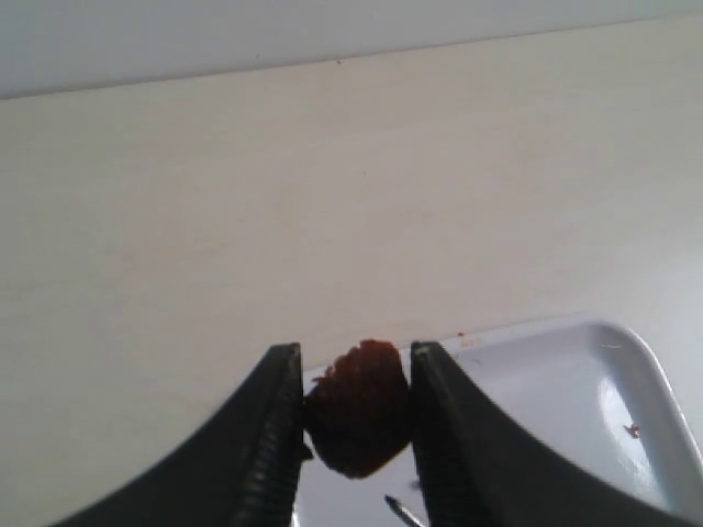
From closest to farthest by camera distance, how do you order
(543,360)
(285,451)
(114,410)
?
(285,451), (114,410), (543,360)

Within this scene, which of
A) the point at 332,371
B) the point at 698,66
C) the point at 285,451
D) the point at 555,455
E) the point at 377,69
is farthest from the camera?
the point at 698,66

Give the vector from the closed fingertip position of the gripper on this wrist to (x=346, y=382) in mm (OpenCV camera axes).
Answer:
(-2, -1, -5)

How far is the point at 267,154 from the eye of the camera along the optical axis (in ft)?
0.904

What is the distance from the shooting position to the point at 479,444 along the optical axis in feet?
0.252

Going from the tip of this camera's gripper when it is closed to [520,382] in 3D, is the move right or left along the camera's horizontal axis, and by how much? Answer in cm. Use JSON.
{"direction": "right", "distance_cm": 7.8}

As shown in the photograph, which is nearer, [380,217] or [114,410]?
[114,410]

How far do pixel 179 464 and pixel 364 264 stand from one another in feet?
0.633

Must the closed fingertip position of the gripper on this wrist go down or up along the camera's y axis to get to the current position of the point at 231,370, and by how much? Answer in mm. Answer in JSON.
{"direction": "down", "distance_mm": 23}

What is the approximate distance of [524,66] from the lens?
0.350 metres

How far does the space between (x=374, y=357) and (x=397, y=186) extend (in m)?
0.176

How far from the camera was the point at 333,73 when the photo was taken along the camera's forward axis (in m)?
0.310

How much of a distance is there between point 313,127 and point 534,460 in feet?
0.783

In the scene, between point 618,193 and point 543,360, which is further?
point 618,193

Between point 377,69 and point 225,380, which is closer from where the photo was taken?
point 225,380

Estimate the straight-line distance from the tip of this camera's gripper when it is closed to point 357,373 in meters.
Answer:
0.005

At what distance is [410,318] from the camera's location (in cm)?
25.6

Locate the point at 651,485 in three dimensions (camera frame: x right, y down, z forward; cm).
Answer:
(13.7, 11.2, 24.8)

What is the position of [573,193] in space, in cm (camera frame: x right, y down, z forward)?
(13.0, -2.6, 31.5)

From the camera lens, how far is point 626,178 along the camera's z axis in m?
0.330

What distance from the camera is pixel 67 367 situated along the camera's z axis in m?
0.212

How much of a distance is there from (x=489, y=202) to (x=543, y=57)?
5.02 inches

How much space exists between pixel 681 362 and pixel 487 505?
0.896 feet

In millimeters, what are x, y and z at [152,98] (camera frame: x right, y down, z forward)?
(-99, -71, 273)

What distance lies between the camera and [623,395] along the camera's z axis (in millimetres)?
264

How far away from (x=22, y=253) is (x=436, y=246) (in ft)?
0.613

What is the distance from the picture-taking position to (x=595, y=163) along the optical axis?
1.080 feet
